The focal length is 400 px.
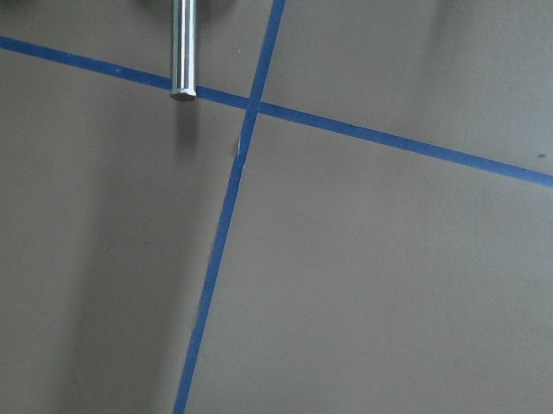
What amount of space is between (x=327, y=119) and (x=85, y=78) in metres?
0.209

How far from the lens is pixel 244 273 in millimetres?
352

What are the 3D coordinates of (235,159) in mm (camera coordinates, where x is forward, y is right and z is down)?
(346, -37, -40)

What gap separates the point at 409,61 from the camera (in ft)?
1.138

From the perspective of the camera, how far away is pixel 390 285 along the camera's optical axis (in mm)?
357

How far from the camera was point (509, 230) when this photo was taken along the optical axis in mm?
357

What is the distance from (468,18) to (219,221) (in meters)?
0.280

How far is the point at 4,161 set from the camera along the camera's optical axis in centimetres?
34.0

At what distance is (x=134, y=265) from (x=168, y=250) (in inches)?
1.26

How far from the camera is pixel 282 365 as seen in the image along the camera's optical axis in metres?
0.357

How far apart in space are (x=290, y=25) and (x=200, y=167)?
14.4 centimetres

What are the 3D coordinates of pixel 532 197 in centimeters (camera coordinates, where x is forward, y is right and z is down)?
(35.6, 22.8, -0.8)

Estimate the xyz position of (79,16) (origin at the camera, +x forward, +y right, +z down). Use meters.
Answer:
(0.336, -0.167, -0.160)

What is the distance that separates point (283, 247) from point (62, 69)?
24.2cm

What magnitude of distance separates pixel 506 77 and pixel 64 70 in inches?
15.05

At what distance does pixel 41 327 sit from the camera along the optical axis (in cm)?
34.8

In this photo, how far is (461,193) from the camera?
1.162ft

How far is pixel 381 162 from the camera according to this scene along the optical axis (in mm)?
350
